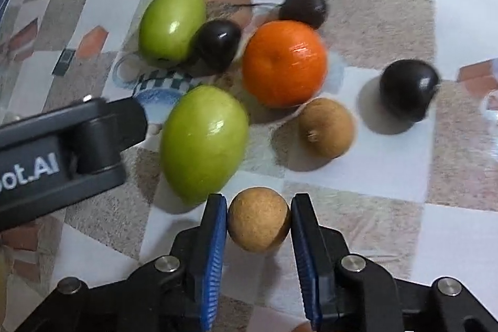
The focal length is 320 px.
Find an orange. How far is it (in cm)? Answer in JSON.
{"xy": [284, 63], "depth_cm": 13.2}
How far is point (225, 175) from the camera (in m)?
0.14
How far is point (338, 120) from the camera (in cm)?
12.8
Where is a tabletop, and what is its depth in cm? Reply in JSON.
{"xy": [377, 7], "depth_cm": 16.1}
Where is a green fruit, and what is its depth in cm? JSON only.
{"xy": [203, 150], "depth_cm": 13.1}
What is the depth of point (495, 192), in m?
0.12
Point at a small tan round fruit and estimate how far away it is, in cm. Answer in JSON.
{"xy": [258, 218], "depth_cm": 11.3}
